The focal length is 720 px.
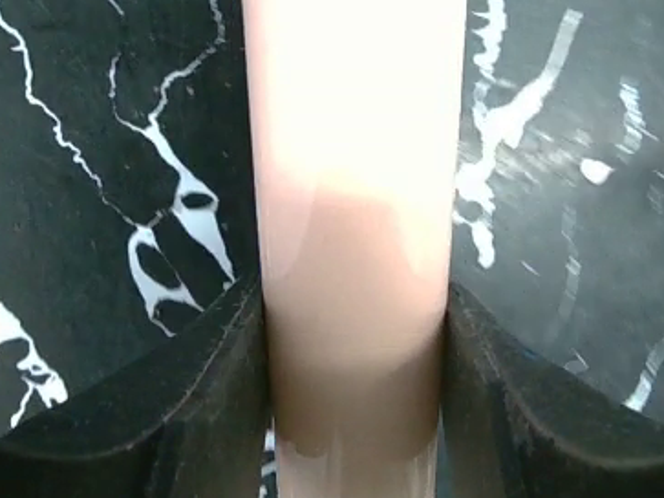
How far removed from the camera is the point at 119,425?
0.247ft

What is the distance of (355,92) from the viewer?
0.321 feet

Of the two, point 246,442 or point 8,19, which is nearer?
point 246,442

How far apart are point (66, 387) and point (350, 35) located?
0.134 metres

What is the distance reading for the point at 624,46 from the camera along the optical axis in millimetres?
163

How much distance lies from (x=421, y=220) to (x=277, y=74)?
0.031m

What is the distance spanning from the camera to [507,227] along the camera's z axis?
179 millimetres

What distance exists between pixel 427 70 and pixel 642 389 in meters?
0.140

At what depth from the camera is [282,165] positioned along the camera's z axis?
0.107 metres

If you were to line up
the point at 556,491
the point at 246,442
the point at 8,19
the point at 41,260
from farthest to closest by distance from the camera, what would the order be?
the point at 41,260, the point at 8,19, the point at 246,442, the point at 556,491

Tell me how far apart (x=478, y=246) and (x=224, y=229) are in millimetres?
63

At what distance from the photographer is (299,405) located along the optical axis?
126 mm

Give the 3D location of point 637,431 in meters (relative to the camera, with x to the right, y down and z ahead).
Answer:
(0.031, 0.019, 0.073)

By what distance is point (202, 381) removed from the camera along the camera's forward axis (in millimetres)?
92

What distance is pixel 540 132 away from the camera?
17.0 centimetres

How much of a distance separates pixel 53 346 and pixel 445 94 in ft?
0.417

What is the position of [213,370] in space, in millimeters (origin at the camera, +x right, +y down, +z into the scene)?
(-15, 16, 95)

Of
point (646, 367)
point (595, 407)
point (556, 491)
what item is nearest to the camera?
point (556, 491)

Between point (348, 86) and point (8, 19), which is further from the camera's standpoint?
point (8, 19)

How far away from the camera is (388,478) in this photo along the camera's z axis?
0.131 m

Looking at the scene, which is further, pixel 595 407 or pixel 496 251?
pixel 496 251

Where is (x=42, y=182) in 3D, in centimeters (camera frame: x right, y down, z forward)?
(-6.7, -1.6, 16.9)

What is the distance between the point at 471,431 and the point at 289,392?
0.112 feet
